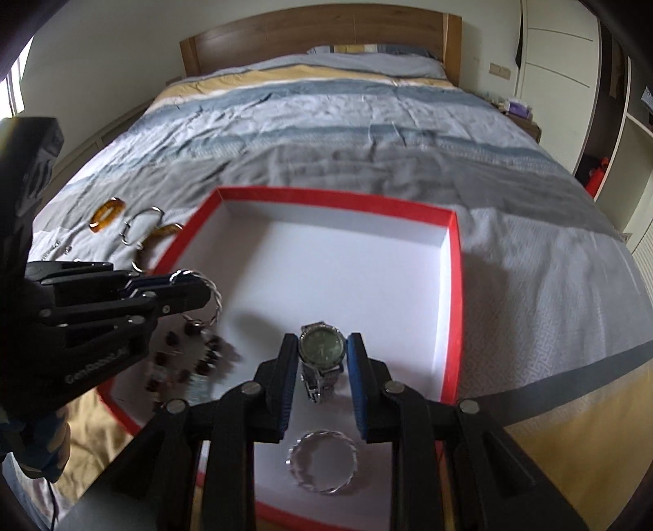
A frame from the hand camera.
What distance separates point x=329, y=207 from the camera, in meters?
0.194 m
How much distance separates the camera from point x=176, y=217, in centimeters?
26.0 cm
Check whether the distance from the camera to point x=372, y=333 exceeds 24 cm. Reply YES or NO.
NO
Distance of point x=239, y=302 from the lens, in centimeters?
17.9 cm
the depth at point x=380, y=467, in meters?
0.105 m
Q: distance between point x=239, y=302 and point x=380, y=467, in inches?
5.8 in
